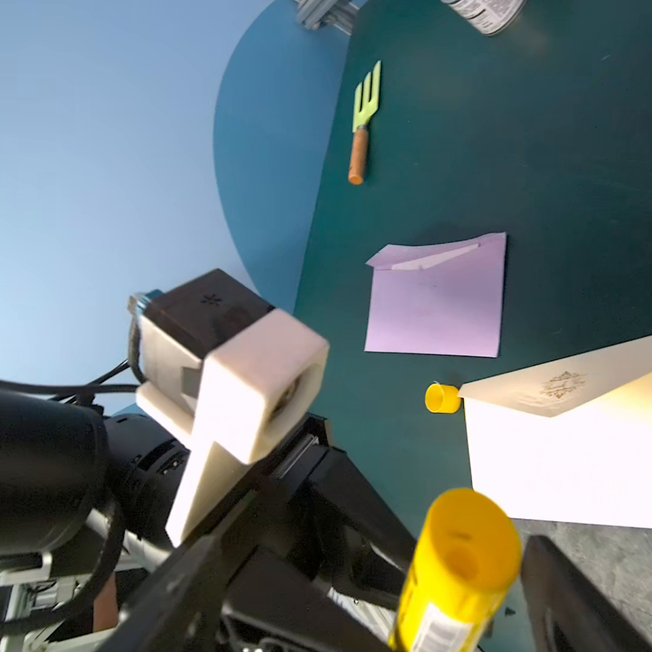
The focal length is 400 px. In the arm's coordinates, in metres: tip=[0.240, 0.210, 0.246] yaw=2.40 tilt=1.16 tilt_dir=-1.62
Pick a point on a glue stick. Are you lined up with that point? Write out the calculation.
Glue stick: at (467, 554)
Spot straight below the gripper: (423, 562)
Gap right in the image ≈ 0.010 m
Gap up in the image ≈ 0.002 m
Image right, in the arm's axes = (cos(yaw), sin(yaw)) = (cos(2.40), sin(2.40)) = (-0.737, 0.675)
Image up, in the arm's axes = (-sin(yaw), cos(yaw)) = (-0.675, -0.737)
Move = gap right · image right + gap up · image up = 0.010 · (-0.737, 0.675) + 0.002 · (-0.675, -0.737) = (-0.009, 0.005) m
Goal = tip + move = (0.240, 0.210) + (-0.009, 0.005) = (0.231, 0.215) m
Distance to move = √((-0.009)² + 0.005²) = 0.010 m
Lined up (within 0.02 m)? 0.010 < 0.02, so yes
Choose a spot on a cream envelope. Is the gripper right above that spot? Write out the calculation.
Cream envelope: at (646, 431)
Spot straight below the gripper: (423, 562)
Gap right in the image ≈ -0.031 m (measured parallel to the ground, though from here the point appears right of the landing spot)
Gap up in the image ≈ 0.047 m
Image right, in the arm's axes = (cos(yaw), sin(yaw)) = (cos(2.40), sin(2.40)) = (-0.737, 0.675)
Image up, in the arm's axes = (-sin(yaw), cos(yaw)) = (-0.675, -0.737)
Move = gap right · image right + gap up · image up = -0.031 · (-0.737, 0.675) + 0.047 · (-0.675, -0.737) = (-0.009, -0.056) m
Goal = tip + move = (0.240, 0.210) + (-0.009, -0.056) = (0.231, 0.154) m
Distance to move = √((-0.009)² + (-0.056)²) = 0.057 m
Lined up (within 0.02 m)? 0.057 ≥ 0.02, so no
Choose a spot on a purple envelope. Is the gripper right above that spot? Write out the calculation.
Purple envelope: at (435, 290)
Spot straight below the gripper: (423, 562)
Gap right in the image ≈ -0.206 m (measured parallel to the ground, though from here the point appears right of the landing spot)
Gap up in the image ≈ 0.204 m
Image right, in the arm's axes = (cos(yaw), sin(yaw)) = (cos(2.40), sin(2.40)) = (-0.737, 0.675)
Image up, in the arm's axes = (-sin(yaw), cos(yaw)) = (-0.675, -0.737)
Move = gap right · image right + gap up · image up = -0.206 · (-0.737, 0.675) + 0.204 · (-0.675, -0.737) = (0.014, -0.289) m
Goal = tip + move = (0.240, 0.210) + (0.014, -0.289) = (0.254, -0.079) m
Distance to move = √(0.014² + (-0.289)²) = 0.289 m
Lined up (within 0.02 m)? 0.289 ≥ 0.02, so no
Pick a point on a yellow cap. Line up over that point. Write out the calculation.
Yellow cap: at (443, 401)
Spot straight below the gripper: (423, 562)
Gap right in the image ≈ -0.189 m (measured parallel to the ground, though from here the point appears right of the landing spot)
Gap up in the image ≈ 0.085 m
Image right, in the arm's axes = (cos(yaw), sin(yaw)) = (cos(2.40), sin(2.40)) = (-0.737, 0.675)
Image up, in the arm's axes = (-sin(yaw), cos(yaw)) = (-0.675, -0.737)
Move = gap right · image right + gap up · image up = -0.189 · (-0.737, 0.675) + 0.085 · (-0.675, -0.737) = (0.082, -0.190) m
Goal = tip + move = (0.240, 0.210) + (0.082, -0.190) = (0.322, 0.020) m
Distance to move = √(0.082² + (-0.190)²) = 0.207 m
Already lined up (within 0.02 m)? 0.207 ≥ 0.02, so no
